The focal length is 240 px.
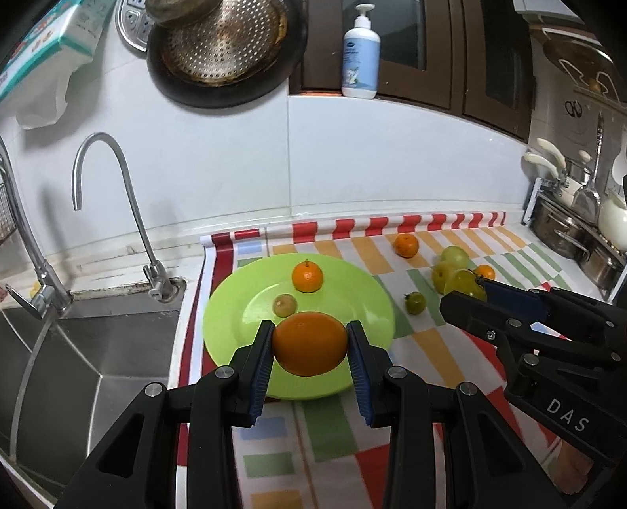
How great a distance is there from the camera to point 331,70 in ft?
1.127

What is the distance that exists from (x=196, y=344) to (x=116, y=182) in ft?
0.998

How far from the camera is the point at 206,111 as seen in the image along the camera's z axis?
0.286 meters

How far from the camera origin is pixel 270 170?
36.4 centimetres

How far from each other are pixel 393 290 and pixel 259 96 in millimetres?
337

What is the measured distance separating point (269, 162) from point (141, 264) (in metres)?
0.296

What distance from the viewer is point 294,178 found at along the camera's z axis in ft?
1.254

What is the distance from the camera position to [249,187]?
1.221 ft

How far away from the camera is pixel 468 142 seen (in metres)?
0.401

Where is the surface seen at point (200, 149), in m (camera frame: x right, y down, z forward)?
(-0.171, -0.162, 0.316)

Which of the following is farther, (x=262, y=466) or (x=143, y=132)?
(x=143, y=132)

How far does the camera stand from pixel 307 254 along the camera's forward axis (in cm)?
36.2

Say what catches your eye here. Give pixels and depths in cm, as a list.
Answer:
- smaller brownish-green fruit (284, 305): 26.7 cm
- small tangerine (307, 277): 30.0 cm
- large orange (310, 343): 9.8 cm

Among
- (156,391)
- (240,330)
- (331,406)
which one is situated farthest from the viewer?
(240,330)

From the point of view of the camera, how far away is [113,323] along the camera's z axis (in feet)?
0.903

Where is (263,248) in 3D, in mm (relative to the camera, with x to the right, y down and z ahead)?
(-85, -10, 409)

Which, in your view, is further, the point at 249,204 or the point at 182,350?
the point at 249,204

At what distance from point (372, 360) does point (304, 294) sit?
23.0cm
